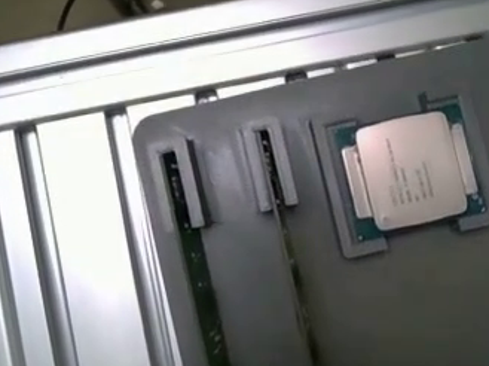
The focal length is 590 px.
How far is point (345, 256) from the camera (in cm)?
23.1
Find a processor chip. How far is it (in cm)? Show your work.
Position in the image: (409, 162)
Edges: (396, 120), (418, 223)
Size in pixels = √((418 − 396)² + (223 − 120)²) = 105 px
Physical size ≈ 4.1 cm
Distance = focal length × physical size / size in pixels = 590 × 4.1 / 105 = 23.0 cm
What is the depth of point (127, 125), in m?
0.258
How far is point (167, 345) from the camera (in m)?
0.248
